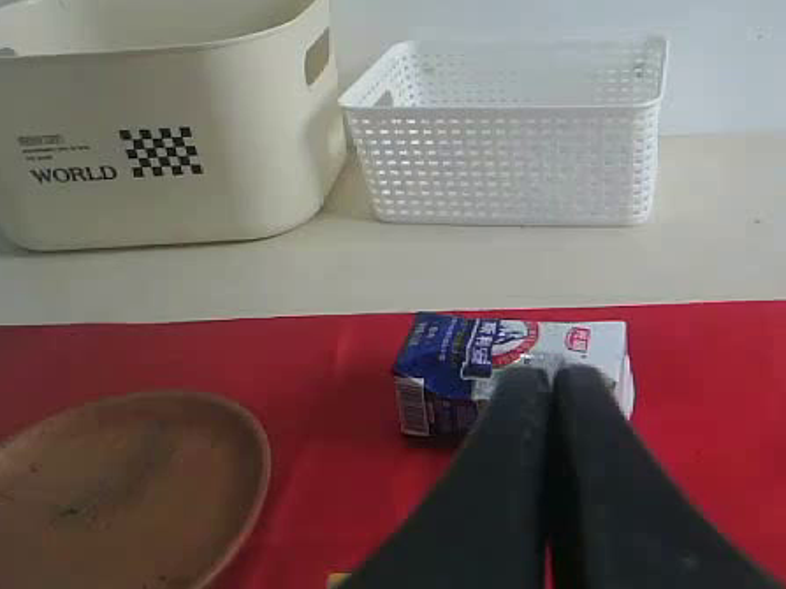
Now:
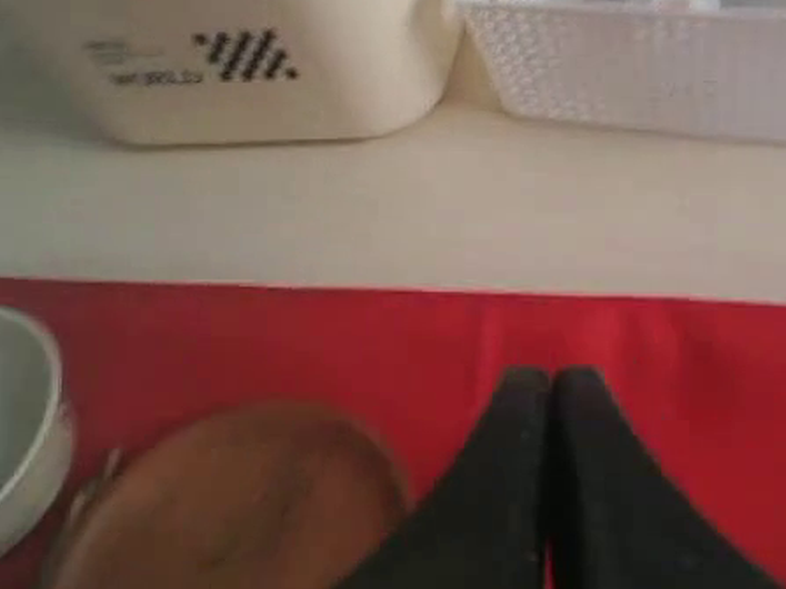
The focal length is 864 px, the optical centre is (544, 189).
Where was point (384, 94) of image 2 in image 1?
[274, 189]
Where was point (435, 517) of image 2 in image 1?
on the gripper
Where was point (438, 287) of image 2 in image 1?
[309, 324]
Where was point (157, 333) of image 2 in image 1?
[46, 364]
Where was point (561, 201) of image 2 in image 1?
[418, 269]
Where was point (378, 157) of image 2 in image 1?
[262, 251]
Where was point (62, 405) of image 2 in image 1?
out of view
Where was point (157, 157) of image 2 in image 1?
[55, 261]
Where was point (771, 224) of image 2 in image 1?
[582, 273]
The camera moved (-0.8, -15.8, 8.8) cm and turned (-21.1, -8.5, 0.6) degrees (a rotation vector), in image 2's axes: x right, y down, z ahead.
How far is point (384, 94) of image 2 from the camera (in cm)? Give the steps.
Same point in image 1: (274, 189)
Lens distortion: small
Without the rotation = (274, 189) rotated by (21.1, 8.5, -0.6) degrees = (395, -136)
Parallax in y = -136 - 94 = -230 px
Pixels from centre = -136 - 189 = -325 px
Depth = (focal length * move down - pixels from centre * move ahead) / parallax = (864 * (-15.8) - (-325) * 8.8) / (-230) = (-13651.2 - (-2860)) / (-230) = -10791.2 / (-230) = 46.9 cm
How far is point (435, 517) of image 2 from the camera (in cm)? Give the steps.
Same point in image 1: it moves with the camera, so can't triangulate
Estimated depth: about 7.9 cm
